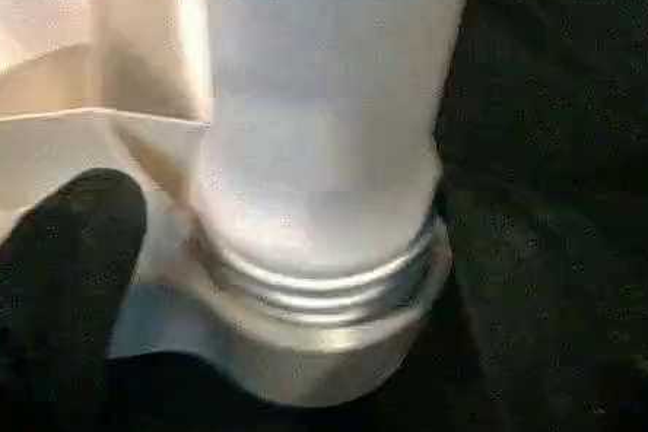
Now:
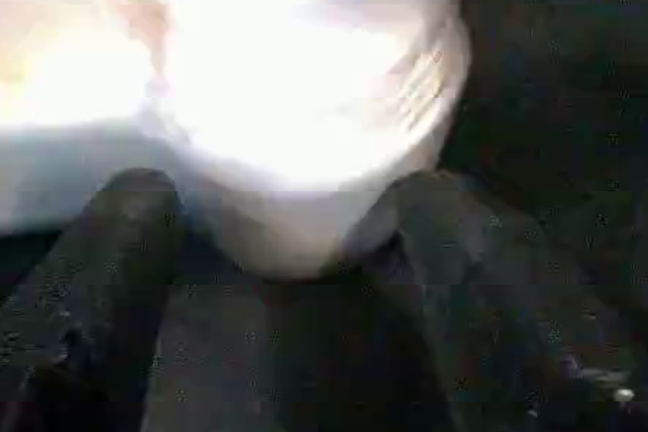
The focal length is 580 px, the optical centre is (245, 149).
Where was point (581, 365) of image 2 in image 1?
on the gripper
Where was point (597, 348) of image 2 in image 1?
on the gripper
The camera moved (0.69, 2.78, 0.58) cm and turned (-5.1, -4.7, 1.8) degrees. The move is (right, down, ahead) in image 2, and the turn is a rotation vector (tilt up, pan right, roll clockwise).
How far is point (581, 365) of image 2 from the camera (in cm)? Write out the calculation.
Match in image 1: it moves with the camera, so can't triangulate
Depth by eye ~ 6.2 cm
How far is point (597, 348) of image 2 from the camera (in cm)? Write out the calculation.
Match in image 1: it moves with the camera, so can't triangulate
Depth by eye ~ 6.4 cm
